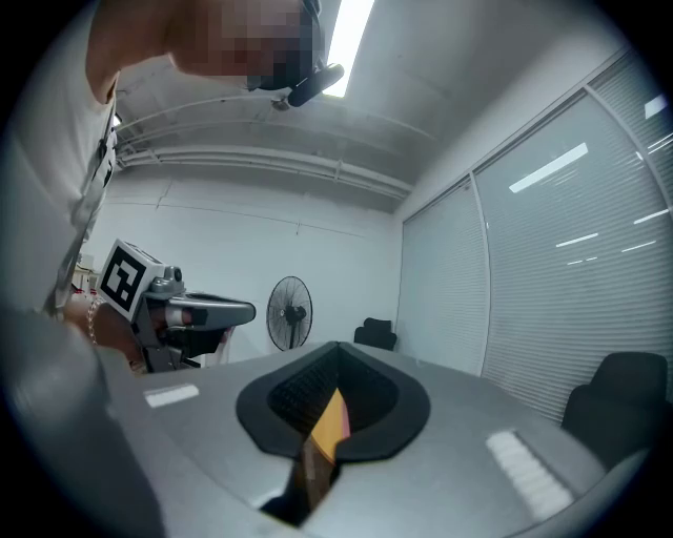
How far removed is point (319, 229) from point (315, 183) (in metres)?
0.786

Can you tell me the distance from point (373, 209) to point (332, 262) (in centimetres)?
106.4

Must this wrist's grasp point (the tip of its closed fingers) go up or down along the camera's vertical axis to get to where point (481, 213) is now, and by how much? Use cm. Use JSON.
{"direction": "up", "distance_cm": 43.3}

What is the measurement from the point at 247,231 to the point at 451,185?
2415mm

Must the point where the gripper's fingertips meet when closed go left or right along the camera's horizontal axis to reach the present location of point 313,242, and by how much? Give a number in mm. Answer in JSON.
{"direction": "left", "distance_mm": 318}

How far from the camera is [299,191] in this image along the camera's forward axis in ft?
7.148

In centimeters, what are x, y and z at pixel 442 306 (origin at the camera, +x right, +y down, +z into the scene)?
(88.6, 35.0, 118.7)

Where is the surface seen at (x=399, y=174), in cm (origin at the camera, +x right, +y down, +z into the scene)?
(97.6, -145.4, 224.8)

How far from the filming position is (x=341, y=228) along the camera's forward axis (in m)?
2.181

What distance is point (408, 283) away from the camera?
1732 millimetres

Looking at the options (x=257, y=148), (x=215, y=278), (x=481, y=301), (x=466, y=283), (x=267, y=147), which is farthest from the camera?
(x=267, y=147)

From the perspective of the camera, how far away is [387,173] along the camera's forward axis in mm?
2231

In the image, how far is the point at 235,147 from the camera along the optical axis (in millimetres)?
1473

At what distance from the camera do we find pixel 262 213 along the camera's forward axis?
202.1cm

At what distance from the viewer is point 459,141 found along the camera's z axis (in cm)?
106.4

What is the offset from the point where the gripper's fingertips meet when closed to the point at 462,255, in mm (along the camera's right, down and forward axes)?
(991, -129, 963)

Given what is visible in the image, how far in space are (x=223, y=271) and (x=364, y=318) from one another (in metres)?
1.951

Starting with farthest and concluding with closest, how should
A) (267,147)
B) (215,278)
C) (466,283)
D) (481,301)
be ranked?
(267,147) → (215,278) → (466,283) → (481,301)

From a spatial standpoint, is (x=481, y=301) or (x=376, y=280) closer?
(x=481, y=301)

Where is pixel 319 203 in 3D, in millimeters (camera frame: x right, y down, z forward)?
(-277, -903, 2201)

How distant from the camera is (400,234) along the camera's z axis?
2.078 m

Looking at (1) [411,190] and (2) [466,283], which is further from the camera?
(1) [411,190]

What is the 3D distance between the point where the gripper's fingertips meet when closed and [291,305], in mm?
1827

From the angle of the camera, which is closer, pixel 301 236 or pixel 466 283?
pixel 466 283

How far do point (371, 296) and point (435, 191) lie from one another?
148.1 cm

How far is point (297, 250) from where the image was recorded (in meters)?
2.020

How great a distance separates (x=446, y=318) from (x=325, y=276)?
1417 mm
